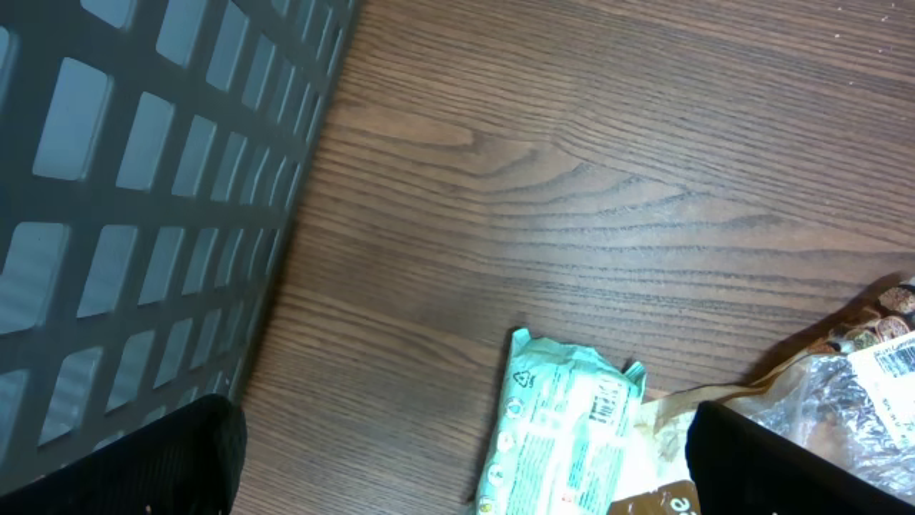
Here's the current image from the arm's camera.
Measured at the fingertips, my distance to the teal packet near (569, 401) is 7.1 inches.
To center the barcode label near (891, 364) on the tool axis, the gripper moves 8.7 inches right and 3.1 inches down.
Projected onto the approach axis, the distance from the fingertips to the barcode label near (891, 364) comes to 4.6 inches.
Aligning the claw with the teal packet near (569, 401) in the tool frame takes 2.4 inches right and 4.4 inches down.
